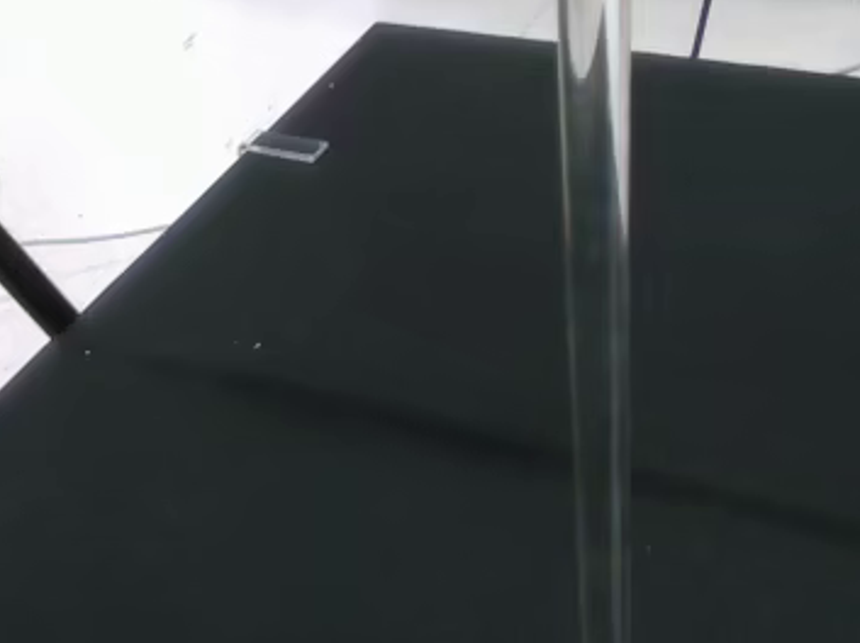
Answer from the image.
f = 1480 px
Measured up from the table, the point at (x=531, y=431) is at 0.0 cm.
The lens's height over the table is 40.1 cm.
